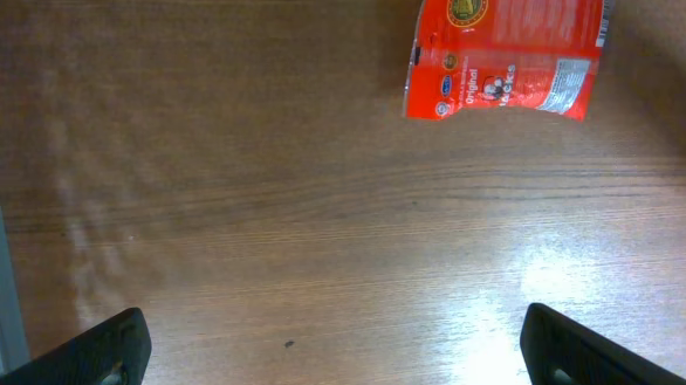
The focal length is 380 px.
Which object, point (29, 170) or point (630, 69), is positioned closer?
point (29, 170)

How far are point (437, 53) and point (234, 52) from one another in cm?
15.0

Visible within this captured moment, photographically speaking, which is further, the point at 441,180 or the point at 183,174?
the point at 441,180

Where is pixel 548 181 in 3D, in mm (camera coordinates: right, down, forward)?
(184, -10, 342)

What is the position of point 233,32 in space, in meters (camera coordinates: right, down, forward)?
(-0.082, -0.120, 0.283)

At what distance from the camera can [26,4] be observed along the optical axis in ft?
0.859

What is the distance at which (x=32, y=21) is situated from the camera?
264 mm

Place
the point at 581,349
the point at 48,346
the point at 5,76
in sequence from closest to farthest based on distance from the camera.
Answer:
the point at 581,349 < the point at 5,76 < the point at 48,346

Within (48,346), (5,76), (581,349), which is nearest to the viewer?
(581,349)

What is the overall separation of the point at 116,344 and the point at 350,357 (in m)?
0.308

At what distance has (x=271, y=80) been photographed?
29.3cm

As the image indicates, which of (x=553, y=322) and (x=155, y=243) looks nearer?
(x=553, y=322)

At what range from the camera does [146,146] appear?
0.292 metres

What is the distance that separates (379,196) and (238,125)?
0.129m

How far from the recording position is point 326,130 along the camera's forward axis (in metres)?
0.307

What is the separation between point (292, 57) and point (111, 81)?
0.445 feet

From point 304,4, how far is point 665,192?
0.370m

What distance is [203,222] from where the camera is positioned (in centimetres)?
31.1

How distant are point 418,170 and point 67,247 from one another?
0.295 m

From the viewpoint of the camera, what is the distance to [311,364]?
354mm

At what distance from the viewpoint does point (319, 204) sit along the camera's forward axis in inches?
12.60

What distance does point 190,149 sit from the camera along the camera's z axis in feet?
0.974

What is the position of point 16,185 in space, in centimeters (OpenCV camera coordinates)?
(-25.1, -0.5, 28.6)
